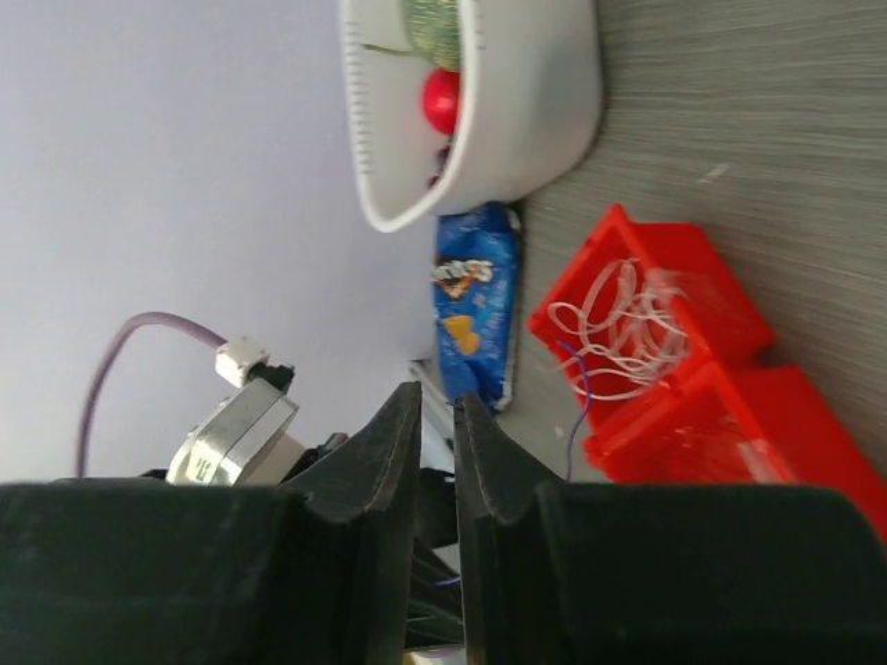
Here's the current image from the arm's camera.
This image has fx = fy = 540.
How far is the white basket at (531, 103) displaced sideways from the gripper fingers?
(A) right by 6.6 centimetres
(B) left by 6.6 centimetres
(A)
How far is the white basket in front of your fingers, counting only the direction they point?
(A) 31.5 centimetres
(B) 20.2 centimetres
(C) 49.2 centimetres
(A)
